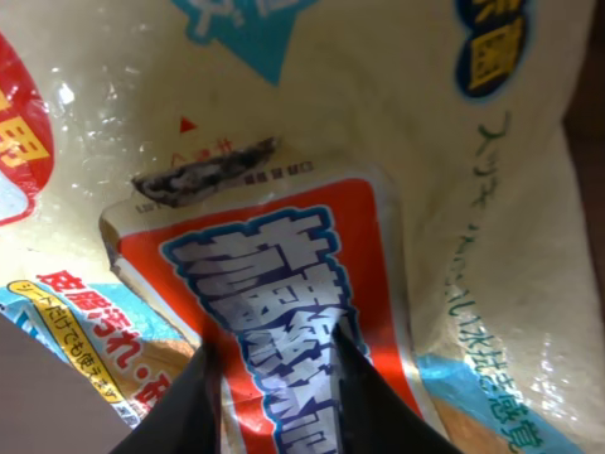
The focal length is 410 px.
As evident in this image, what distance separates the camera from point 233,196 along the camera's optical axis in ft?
0.25

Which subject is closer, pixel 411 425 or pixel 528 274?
pixel 411 425

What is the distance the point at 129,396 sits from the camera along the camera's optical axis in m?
0.10

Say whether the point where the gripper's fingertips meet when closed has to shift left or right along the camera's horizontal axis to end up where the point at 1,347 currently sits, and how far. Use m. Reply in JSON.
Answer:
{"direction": "left", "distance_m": 0.088}

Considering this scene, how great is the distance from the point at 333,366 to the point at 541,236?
5.8 cm

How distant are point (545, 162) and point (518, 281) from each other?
3.0cm

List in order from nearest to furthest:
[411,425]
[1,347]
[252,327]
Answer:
[411,425]
[252,327]
[1,347]

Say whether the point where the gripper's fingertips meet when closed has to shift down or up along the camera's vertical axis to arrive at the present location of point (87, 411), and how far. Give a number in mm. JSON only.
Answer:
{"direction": "down", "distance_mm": 31}

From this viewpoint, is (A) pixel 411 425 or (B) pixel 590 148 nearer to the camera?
(A) pixel 411 425

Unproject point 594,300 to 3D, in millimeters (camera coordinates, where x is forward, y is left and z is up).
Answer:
(112, -74, -19)

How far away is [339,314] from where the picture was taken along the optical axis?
0.309ft

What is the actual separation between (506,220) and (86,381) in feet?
0.44

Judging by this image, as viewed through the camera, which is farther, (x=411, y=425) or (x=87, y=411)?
(x=87, y=411)

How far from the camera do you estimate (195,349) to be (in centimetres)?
9.5

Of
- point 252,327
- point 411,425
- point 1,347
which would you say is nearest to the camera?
point 411,425

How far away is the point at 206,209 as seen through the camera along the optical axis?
0.250 feet

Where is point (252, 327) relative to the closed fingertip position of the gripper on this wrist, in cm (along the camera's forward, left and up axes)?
(-0.4, 0.1, 1.2)

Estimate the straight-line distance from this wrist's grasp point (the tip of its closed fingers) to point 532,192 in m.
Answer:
0.07

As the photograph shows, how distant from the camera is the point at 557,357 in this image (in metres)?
0.12

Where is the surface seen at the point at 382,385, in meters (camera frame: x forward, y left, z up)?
(0.073, -0.014, -0.028)

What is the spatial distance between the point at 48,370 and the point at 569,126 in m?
0.16

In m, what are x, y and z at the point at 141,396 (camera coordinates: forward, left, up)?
(0.103, 0.042, -0.044)

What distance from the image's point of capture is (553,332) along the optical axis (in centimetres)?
11.2

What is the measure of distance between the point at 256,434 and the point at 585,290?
91mm

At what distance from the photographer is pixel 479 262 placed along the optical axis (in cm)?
10.3

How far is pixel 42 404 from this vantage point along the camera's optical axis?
136mm
